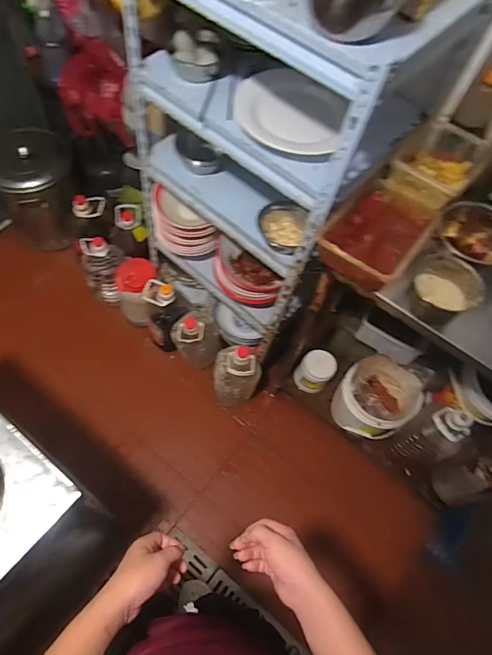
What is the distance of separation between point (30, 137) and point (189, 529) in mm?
1787

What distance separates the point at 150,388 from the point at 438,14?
1.307 metres

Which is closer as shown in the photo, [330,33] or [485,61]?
[330,33]

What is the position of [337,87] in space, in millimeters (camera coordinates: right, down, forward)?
(140, -383, 734)

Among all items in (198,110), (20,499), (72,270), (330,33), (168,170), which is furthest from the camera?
(72,270)

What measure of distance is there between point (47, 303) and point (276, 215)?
3.919ft

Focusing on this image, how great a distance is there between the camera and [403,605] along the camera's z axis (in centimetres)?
142.9

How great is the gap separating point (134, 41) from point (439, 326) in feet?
3.021

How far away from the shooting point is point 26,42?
1655 millimetres

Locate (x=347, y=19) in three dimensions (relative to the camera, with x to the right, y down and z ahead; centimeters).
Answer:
(14.4, -45.3, 69.0)

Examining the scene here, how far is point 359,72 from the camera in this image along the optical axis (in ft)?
2.282

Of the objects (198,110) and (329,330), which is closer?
(198,110)

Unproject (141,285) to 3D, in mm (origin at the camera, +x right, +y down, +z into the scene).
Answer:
(-408, -145, 1518)

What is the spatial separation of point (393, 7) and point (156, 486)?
138.9 cm

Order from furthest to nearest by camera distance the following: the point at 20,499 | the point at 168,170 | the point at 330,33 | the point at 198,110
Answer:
the point at 168,170 → the point at 198,110 → the point at 330,33 → the point at 20,499

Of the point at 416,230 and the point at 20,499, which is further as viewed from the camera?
the point at 416,230

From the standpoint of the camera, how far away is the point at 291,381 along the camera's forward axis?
1563 mm

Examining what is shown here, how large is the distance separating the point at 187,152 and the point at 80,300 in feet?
2.921

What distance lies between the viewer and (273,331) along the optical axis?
1.319 meters

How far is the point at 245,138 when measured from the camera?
3.034 ft

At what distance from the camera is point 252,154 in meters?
0.934

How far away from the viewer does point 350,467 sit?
5.097ft

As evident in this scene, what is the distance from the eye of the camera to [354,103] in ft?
2.378
